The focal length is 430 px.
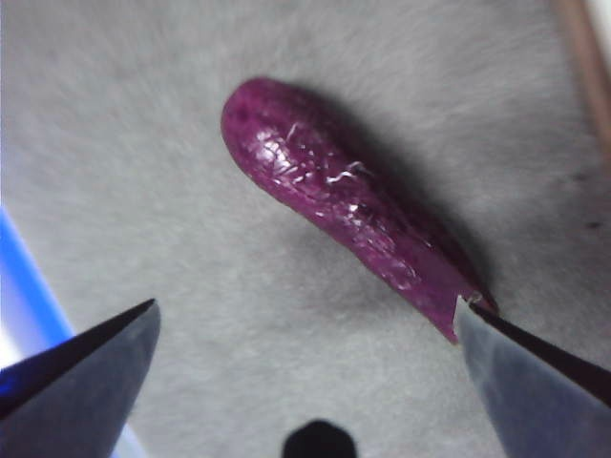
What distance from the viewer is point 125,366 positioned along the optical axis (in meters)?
0.086

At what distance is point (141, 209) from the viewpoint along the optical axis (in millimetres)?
200

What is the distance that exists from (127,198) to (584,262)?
22.1cm

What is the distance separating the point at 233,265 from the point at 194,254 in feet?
0.063

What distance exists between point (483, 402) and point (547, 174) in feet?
0.531

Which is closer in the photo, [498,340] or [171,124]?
[498,340]

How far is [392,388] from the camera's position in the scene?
0.735ft

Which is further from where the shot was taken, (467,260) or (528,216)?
(528,216)

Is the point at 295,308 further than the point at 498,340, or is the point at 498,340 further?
the point at 295,308

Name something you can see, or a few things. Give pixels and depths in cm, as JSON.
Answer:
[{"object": "eggplant", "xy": [354, 205], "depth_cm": 16.1}]

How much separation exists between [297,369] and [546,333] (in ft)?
0.419

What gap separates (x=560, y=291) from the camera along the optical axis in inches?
8.44

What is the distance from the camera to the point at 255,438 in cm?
22.8

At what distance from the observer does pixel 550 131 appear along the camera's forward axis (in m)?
0.197

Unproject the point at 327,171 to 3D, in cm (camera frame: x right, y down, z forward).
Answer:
(0.5, -2.1, 16.0)

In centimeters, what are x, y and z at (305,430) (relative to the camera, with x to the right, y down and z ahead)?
(-0.4, 10.7, 22.7)

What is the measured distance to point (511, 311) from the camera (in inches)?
8.51

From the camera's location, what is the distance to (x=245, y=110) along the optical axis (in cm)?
16.4
